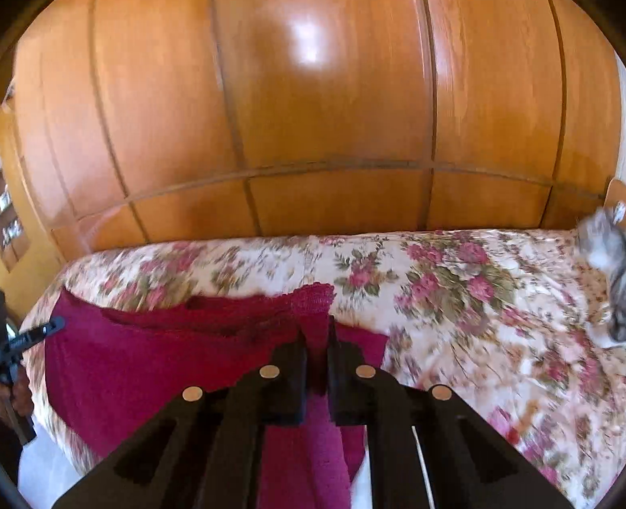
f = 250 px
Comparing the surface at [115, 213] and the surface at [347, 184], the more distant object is the surface at [115, 213].
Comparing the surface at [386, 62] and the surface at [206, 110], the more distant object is the surface at [206, 110].
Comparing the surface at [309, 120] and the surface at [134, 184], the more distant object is the surface at [134, 184].
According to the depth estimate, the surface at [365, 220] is 54.3 centimeters from the camera.
